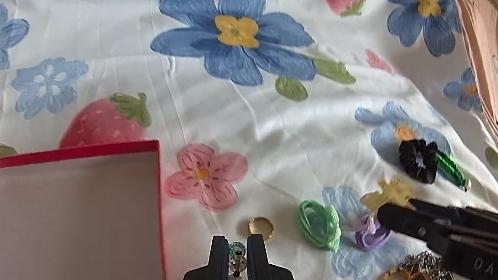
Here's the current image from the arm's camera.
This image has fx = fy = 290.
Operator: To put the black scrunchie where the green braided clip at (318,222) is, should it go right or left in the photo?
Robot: left
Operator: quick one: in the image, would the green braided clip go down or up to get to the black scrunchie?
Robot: up
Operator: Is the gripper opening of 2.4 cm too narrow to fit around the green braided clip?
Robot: yep
